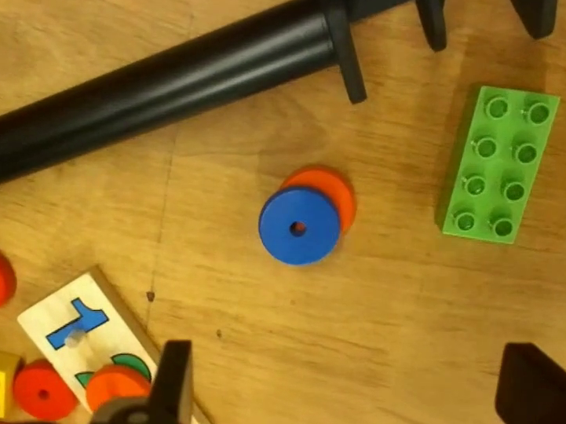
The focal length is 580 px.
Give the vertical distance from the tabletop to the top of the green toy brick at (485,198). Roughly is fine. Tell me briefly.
The top of the green toy brick at (485,198) is 3 cm above the tabletop.
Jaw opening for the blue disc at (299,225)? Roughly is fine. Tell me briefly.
The breadth of the blue disc at (299,225) is about 4 cm.
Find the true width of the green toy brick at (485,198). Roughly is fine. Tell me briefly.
Side to side, the width of the green toy brick at (485,198) is about 3 cm.
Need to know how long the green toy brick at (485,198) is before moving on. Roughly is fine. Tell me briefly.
The real-world length of the green toy brick at (485,198) comes to approximately 6 cm.
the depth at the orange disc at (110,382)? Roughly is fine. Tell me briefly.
Along the camera's viewing axis, the orange disc at (110,382) is 31 cm out.
